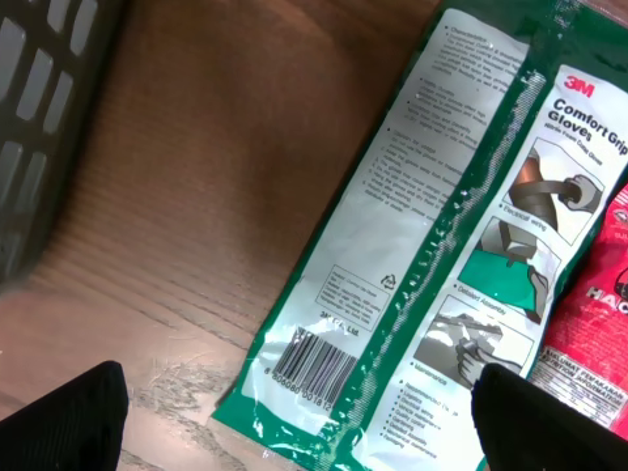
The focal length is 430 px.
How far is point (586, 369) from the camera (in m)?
0.213
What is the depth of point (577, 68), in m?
0.229
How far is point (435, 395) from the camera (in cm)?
22.3
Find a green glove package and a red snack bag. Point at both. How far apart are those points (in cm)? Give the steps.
Green glove package: at (537, 92), depth ~ 22.7 cm
Red snack bag: at (624, 366), depth ~ 21.0 cm
Difference across the image ~ 14.7 cm
Depth difference = 22.7 - 21.0 = 1.7 cm
Total distance = sqrt(difference across the image**2 + depth difference**2) = sqrt(14.7**2 + 1.7**2) = 14.8 cm
